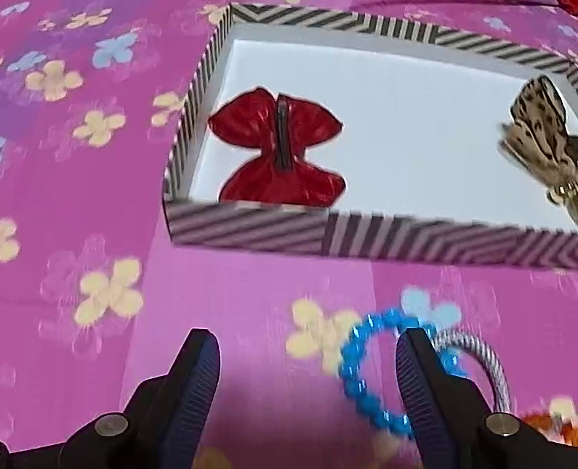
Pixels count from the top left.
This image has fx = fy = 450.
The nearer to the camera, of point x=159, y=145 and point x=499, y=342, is point x=499, y=342.
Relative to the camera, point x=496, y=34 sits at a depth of 43.6cm.
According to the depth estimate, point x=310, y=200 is 23.5cm from the camera.
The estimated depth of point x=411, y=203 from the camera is 25.7cm.
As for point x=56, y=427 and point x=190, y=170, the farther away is point x=190, y=170.
